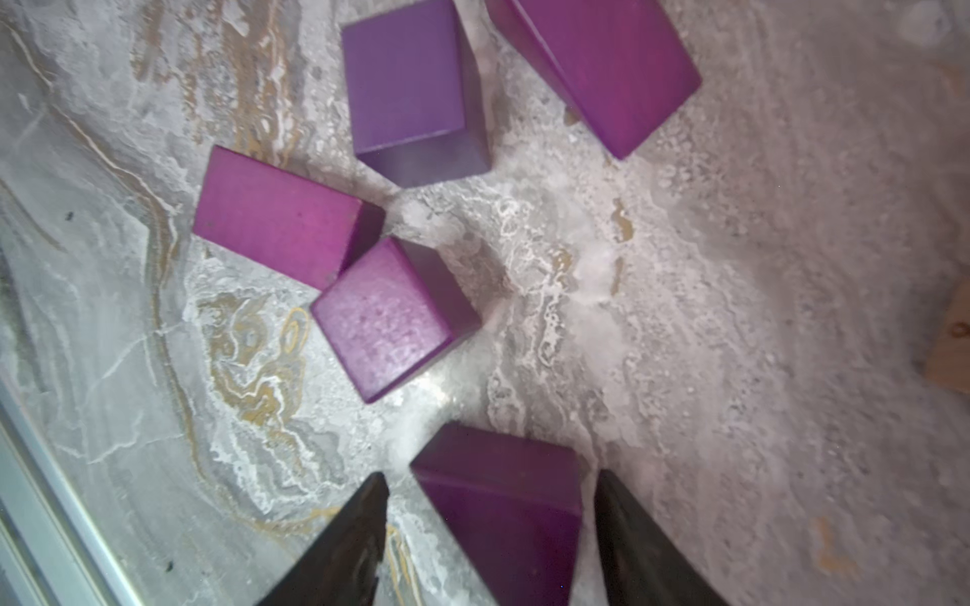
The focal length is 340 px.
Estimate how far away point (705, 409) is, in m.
0.095
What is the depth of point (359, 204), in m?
0.101
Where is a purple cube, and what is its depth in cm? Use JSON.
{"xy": [395, 312], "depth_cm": 8.3}
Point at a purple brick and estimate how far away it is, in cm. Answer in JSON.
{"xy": [281, 219], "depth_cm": 10.6}
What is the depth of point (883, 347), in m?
0.086
